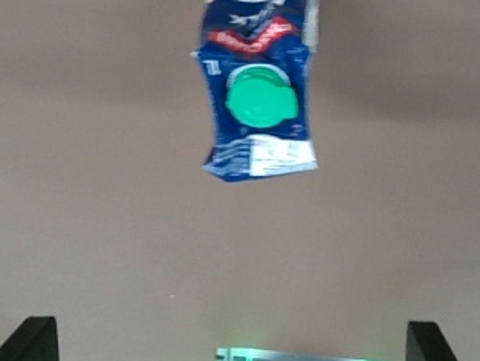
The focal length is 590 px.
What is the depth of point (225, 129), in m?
0.315
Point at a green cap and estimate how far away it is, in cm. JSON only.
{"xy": [262, 98], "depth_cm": 30.1}
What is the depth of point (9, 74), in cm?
52.9
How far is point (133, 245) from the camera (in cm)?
61.2
